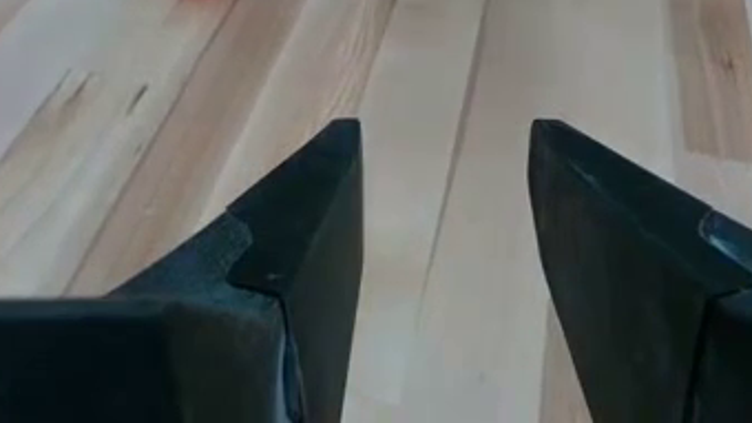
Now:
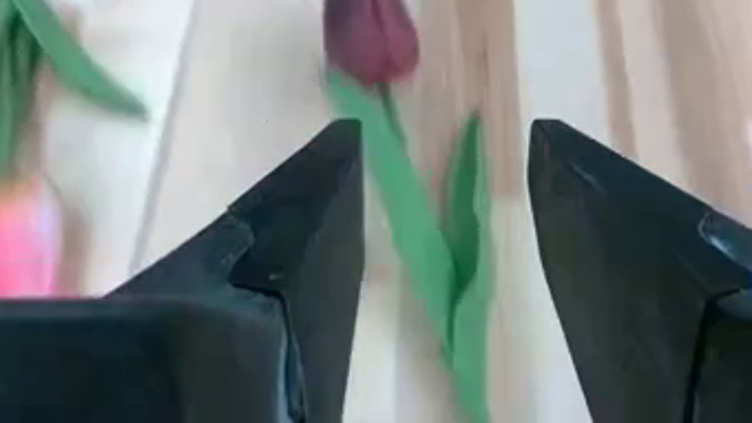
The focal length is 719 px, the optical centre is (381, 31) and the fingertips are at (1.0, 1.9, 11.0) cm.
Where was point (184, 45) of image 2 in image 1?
[476, 51]
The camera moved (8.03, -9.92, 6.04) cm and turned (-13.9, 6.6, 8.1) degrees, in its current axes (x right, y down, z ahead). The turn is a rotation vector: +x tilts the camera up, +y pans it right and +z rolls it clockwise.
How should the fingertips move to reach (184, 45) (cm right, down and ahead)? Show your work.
Match in image 1: (476, 51)
Lens distortion: small
Without the rotation = (476, 51) rotated by (13.9, -6.6, -8.1) degrees = (383, -133)
Shift in x = 383 - 184 = 199 px
Pixels from centre = 383 - 381 = 2 px
Depth = (focal length * move right - pixels from centre * move ahead) / shift = (719 * 8.03 - 2 * 6.04) / 199 = (5773.57 - 12.08) / 199 = 5761.49 / 199 = 29.0 cm
Right of the camera = (x - centre x) * depth / focal length = (184 - 381) * 29.0 / 719 = -7.9 cm
Down from the camera = (y - centre y) * depth / focal length = (45 - 31) * 29.0 / 719 = 0.6 cm
From the fingertips = (right, down, depth) - fingertips = (-7.9, 0.6, 29.0) - (1.0, 1.9, 11.0) = (-8.9, -1.3, 18.0) cm
Would closing now pinch that exact spot? no
